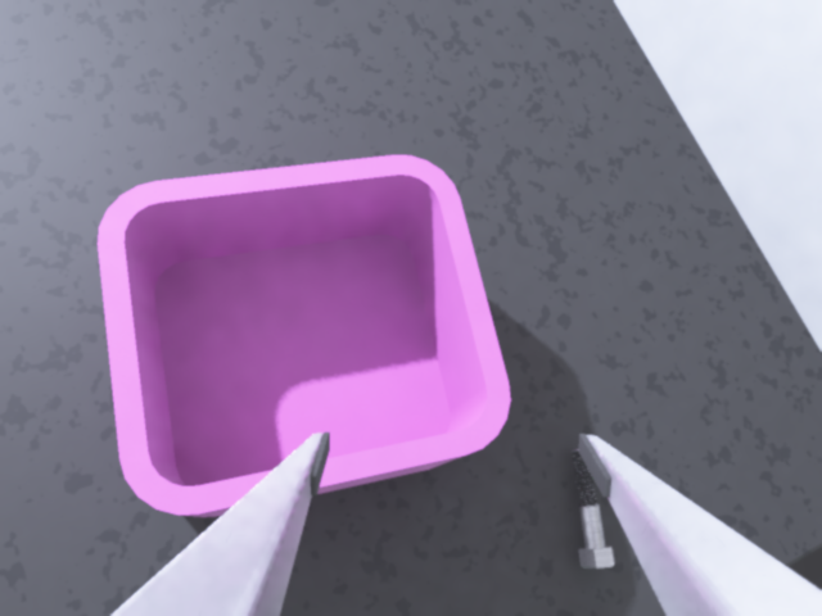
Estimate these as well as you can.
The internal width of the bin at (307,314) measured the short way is 92 millimeters.
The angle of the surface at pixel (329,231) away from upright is 0 deg.
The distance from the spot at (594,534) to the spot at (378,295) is 127 millimeters.
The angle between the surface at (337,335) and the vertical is 90 deg.
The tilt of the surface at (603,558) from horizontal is 2 deg.
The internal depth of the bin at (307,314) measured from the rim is 52 millimeters.
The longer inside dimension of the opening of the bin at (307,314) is 105 millimeters.
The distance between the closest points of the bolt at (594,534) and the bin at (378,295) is 44 millimeters.
